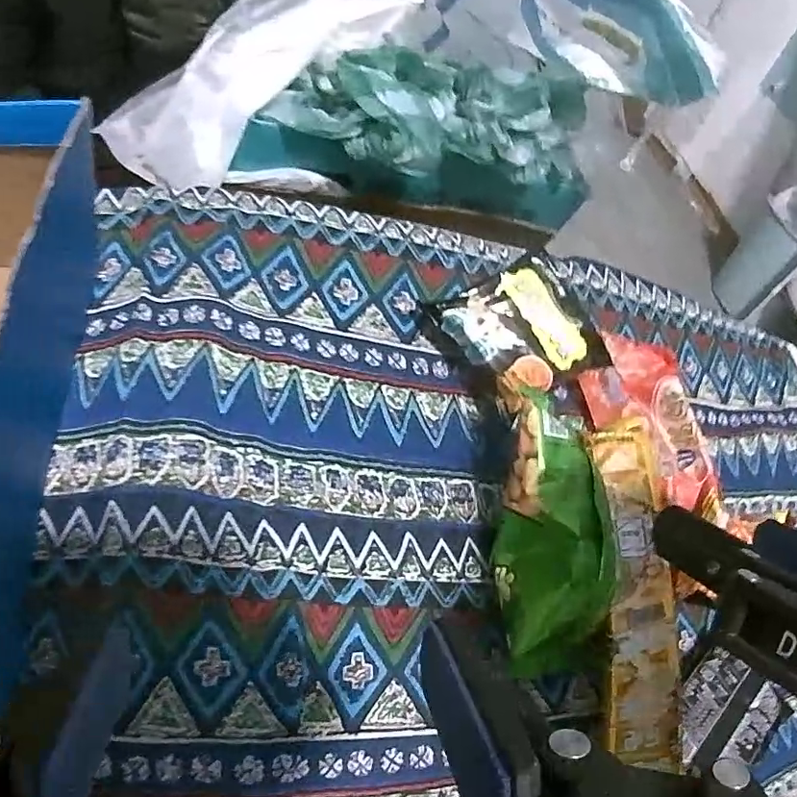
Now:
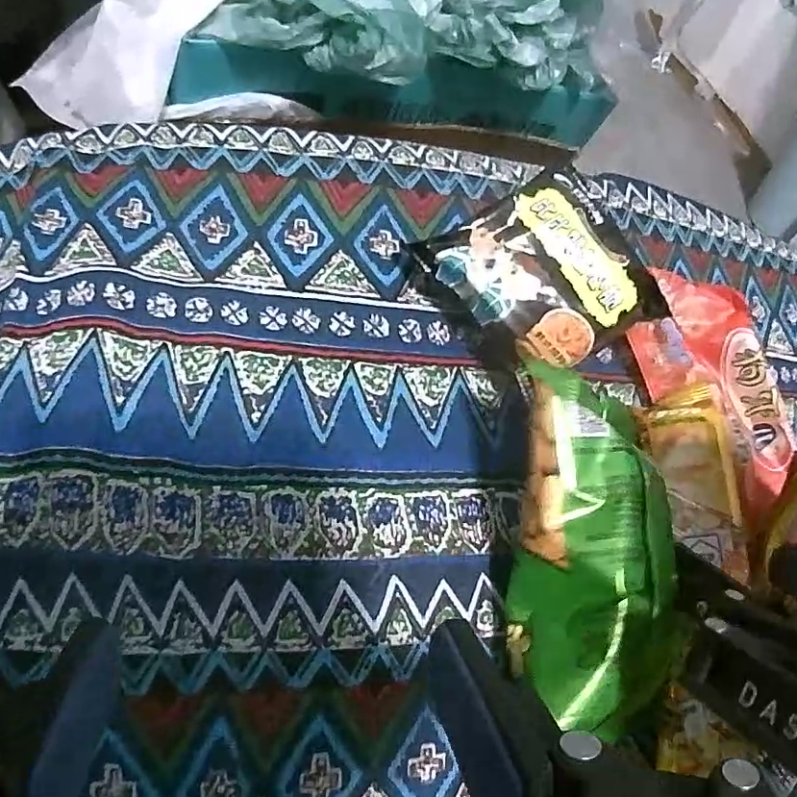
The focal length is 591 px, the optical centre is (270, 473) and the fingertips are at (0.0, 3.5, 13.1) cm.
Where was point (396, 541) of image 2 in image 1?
[409, 509]
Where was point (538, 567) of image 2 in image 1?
[518, 523]
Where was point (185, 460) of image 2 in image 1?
[267, 439]
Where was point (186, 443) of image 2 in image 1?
[268, 428]
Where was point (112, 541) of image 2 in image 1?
[218, 488]
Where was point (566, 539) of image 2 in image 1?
[540, 503]
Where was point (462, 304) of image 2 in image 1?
[459, 349]
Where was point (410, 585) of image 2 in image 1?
[418, 539]
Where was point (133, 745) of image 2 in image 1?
[230, 633]
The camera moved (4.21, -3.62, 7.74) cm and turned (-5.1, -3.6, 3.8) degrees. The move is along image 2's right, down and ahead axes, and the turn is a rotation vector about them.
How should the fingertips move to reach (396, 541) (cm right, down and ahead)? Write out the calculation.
In image 1: (409, 509)
Lens distortion: small
With the camera's turn undone = (409, 509) rotated by (5.1, 3.6, -3.8) degrees = (449, 446)
Shift in y = 446 − 541 = -95 px
Pixels from centre = 446 − 473 = -27 px
Depth = (focal length × move down − pixels from centre × move ahead) / shift = (591 × (-3.62) − (-27) × 7.74) / (-95) = (-2139.42 − (-208.98)) / (-95) = -1930.44 / (-95) = 20.3 cm
Right of the camera = (x − centre x) × depth / focal length = (396 − 270) × 20.3 / 591 = 4.3 cm
Down from the camera = (y − centre y) × depth / focal length = (541 − 473) × 20.3 / 591 = 2.3 cm
Offset = (right, down, depth) − fingertips = (4.3, 2.3, 20.3) − (0.0, 3.5, 13.1) = (4.3, -1.2, 7.2) cm
Between the fingers? no
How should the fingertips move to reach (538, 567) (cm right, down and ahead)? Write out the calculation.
In image 1: (518, 523)
Lens distortion: significant, but it mostly cancels in the depth
With the camera's turn undone = (518, 523) rotated by (5.1, 3.6, -3.8) degrees = (563, 453)
Shift in y = 453 − 567 = -114 px
Pixels from centre = 453 − 473 = -20 px
Depth = (focal length × move down − pixels from centre × move ahead) / shift = (591 × (-3.62) − (-20) × 7.74) / (-114) = (-2139.42 − (-154.8)) / (-114) = -1984.62 / (-114) = 17.4 cm
Right of the camera ≈ 8.6 cm
Down from the camera ≈ 3.0 cm
Offset = (right, down, depth) − fingertips = (8.6, 3.0, 17.4) − (0.0, 3.5, 13.1) = (8.6, -0.5, 4.3) cm
Between the fingers? no
